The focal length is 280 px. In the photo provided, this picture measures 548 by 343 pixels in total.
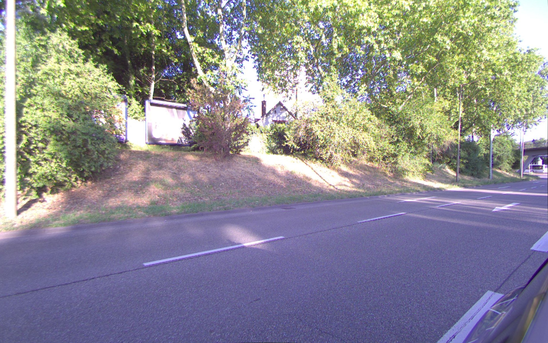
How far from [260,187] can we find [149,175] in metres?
5.21

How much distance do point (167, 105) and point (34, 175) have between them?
12360 millimetres

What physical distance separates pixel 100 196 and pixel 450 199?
15.7m

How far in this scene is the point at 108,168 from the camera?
39.6ft

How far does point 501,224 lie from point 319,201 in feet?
21.4

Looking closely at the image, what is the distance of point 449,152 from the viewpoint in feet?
126

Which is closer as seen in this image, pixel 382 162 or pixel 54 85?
pixel 54 85

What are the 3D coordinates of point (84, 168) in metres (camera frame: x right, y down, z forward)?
(-6.33, 0.00, 9.62)

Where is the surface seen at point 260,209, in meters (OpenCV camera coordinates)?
(-0.38, 1.48, 10.63)

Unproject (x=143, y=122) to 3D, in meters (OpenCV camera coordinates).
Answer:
(-8.50, -2.92, 18.93)

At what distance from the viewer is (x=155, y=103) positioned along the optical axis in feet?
63.3

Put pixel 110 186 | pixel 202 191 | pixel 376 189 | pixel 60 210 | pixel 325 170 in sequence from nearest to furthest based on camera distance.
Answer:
pixel 60 210 < pixel 110 186 < pixel 202 191 < pixel 376 189 < pixel 325 170

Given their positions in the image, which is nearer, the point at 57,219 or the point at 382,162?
the point at 57,219

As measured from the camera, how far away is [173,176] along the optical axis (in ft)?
43.0

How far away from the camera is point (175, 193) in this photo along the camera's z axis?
11.6 metres

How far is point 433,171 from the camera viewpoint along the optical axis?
29.1 meters

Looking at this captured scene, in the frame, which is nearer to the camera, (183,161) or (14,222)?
(14,222)

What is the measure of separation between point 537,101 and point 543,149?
22.5 meters

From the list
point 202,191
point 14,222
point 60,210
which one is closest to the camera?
point 14,222

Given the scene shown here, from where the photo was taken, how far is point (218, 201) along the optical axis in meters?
10.8

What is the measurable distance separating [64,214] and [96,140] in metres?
3.06

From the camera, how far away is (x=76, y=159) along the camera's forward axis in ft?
33.6

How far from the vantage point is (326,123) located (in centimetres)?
1949
